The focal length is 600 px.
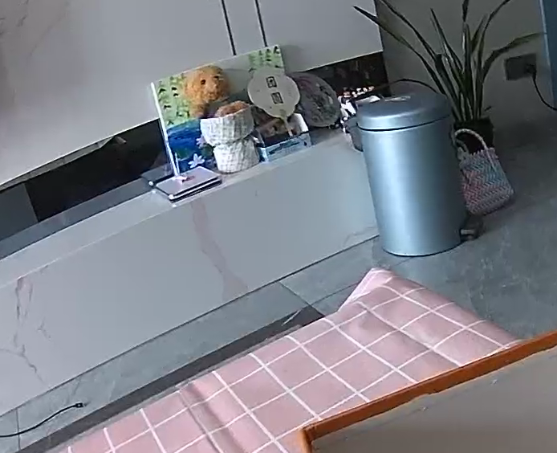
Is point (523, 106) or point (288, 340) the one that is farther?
point (523, 106)

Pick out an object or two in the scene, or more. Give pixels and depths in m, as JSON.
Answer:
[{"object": "long white cabinet", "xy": [102, 290], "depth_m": 1.428}, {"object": "grey bin", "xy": [411, 173], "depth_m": 1.464}]

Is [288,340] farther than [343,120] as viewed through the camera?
No

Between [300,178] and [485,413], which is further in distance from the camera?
[300,178]

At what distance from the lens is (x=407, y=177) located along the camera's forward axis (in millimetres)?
1469

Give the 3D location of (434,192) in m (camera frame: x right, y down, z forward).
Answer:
(0.390, -0.091, 1.484)

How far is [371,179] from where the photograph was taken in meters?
1.55

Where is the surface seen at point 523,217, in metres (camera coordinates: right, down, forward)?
(0.685, -0.038, 1.599)

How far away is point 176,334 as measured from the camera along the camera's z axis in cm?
150.9

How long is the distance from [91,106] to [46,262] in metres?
0.44

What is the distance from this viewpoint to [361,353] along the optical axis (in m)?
0.49

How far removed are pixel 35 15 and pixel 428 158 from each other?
1.10 metres

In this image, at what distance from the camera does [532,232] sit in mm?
1504

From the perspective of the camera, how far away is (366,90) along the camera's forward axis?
1.80 metres

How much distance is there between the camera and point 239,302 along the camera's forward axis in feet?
5.16

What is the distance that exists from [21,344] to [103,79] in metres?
0.71

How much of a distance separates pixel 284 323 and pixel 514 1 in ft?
4.93

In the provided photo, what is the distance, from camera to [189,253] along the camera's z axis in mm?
1503
